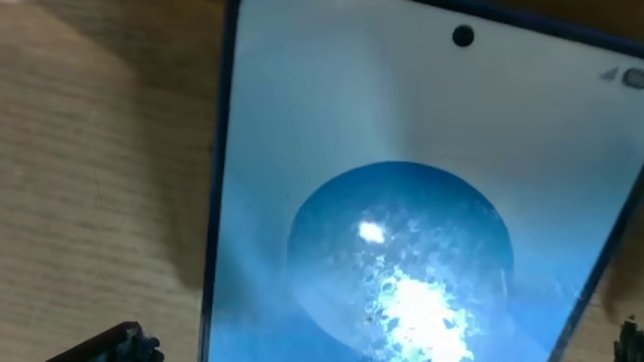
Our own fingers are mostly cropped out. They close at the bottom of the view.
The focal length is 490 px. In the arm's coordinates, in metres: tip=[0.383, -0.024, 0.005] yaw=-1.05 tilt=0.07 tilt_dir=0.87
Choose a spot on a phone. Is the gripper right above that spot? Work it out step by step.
Phone: pixel (416, 216)
Going straight down, the gripper lands at: (385, 335)
Offset right in the picture ≈ 0.006 m
Offset up in the picture ≈ 0.028 m
Picture right, in the arm's axes = (cos(yaw), sin(yaw)) = (cos(-1.05), sin(-1.05)) = (0.498, -0.867)
Picture up, in the arm's axes = (-sin(yaw), cos(yaw)) = (0.867, 0.498)
Move = offset right × picture right + offset up × picture up = 0.006 × (0.498, -0.867) + 0.028 × (0.867, 0.498) = (0.027, 0.009) m
Goal = tip + move = (0.383, -0.024) + (0.027, 0.009) = (0.410, -0.015) m
Length of the move = √(0.027² + 0.009²) = 0.028 m
Lined up (within 0.02 m)? 0.028 ≥ 0.02, so no
